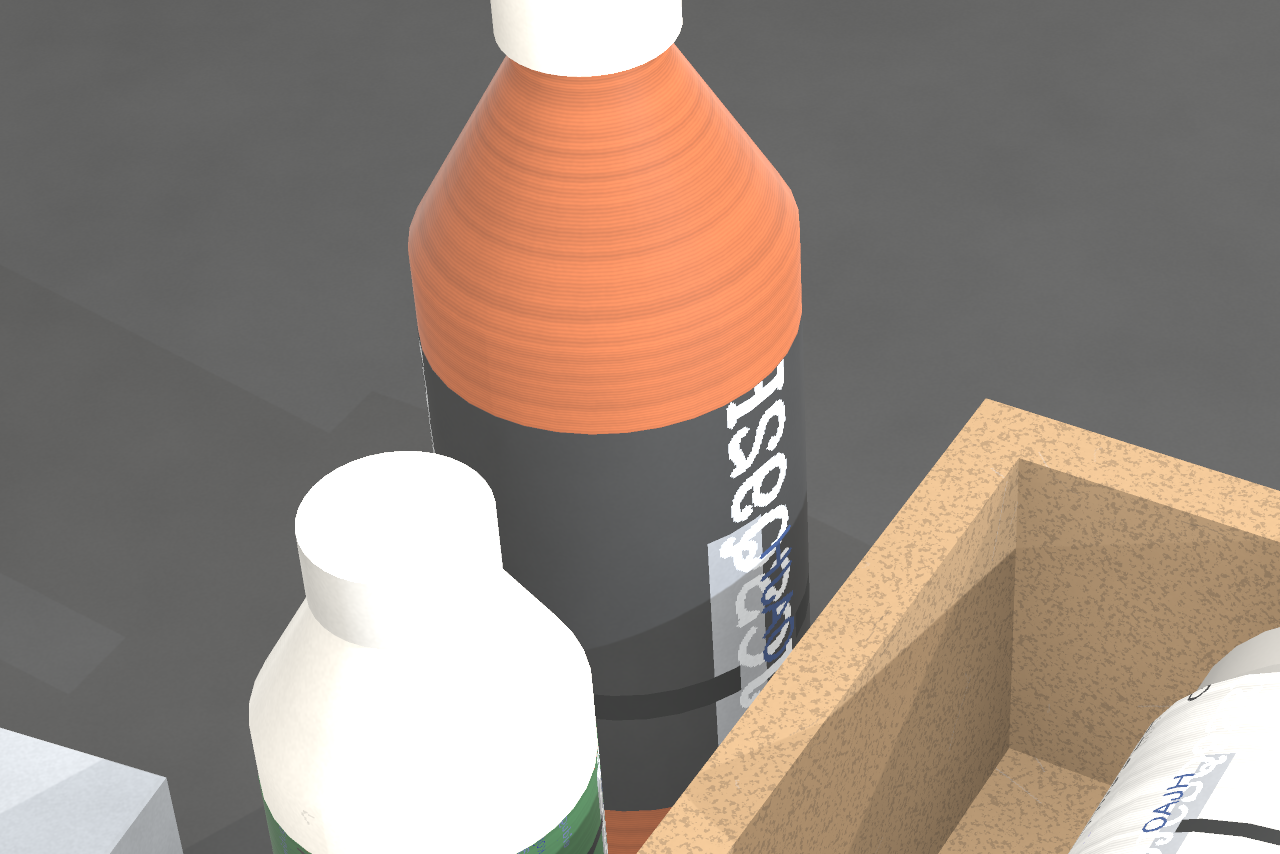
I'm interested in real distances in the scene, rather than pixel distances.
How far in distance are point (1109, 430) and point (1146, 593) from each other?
122 mm

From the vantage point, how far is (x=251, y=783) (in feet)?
1.921

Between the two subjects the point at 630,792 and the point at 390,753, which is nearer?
the point at 390,753

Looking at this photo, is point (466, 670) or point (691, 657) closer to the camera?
point (466, 670)

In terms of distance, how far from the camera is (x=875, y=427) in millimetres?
657

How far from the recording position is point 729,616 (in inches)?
20.84

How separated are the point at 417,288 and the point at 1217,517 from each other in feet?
0.459

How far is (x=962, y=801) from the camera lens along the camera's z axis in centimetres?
56.1

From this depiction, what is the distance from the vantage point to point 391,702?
1.491 feet

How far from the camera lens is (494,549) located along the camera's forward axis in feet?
1.488

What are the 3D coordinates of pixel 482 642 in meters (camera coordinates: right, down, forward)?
(-0.024, 0.032, 0.457)

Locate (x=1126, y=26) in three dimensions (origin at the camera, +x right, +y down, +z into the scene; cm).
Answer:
(12.3, -10.1, 77.2)

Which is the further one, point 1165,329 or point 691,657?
point 1165,329

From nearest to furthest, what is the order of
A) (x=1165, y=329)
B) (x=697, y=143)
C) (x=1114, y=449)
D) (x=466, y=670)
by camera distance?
1. (x=466, y=670)
2. (x=697, y=143)
3. (x=1114, y=449)
4. (x=1165, y=329)

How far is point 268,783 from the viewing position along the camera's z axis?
47.1 cm

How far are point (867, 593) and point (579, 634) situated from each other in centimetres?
5.3

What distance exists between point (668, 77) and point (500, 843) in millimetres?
123

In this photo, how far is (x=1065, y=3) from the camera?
2.564 feet

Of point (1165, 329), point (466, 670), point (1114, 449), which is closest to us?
point (466, 670)

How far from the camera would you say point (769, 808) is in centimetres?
47.4

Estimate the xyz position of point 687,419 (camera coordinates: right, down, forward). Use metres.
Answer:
(0.008, -0.001, 0.497)

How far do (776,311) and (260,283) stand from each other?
0.236 meters

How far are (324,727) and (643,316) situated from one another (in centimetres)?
8.3
